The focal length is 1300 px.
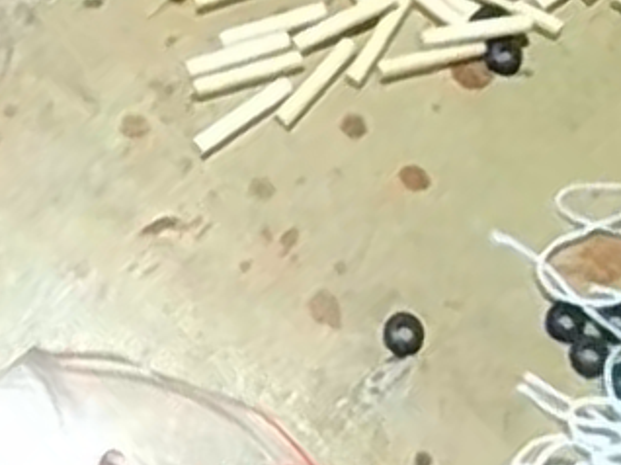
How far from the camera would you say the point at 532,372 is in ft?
1.08

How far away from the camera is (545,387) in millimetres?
326

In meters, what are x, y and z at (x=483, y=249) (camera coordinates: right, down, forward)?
(0.044, 0.004, 0.338)

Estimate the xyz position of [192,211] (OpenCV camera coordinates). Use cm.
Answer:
(-3.0, -0.5, 33.5)

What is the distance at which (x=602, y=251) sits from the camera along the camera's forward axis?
13.51 inches

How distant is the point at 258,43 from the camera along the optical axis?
13.72 inches

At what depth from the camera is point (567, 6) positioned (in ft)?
1.19

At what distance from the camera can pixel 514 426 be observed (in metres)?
0.32

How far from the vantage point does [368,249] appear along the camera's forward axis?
1.104 ft

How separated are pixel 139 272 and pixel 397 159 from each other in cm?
7.4

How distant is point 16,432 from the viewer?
0.31m

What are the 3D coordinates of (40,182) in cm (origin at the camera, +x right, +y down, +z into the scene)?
(-7.0, -1.3, 33.4)

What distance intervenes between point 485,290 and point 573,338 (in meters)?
0.03

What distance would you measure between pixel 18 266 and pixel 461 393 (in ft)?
0.38

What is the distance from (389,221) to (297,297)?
1.25 inches

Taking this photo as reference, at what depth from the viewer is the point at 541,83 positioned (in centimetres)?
35.6

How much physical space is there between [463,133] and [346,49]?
1.52 inches
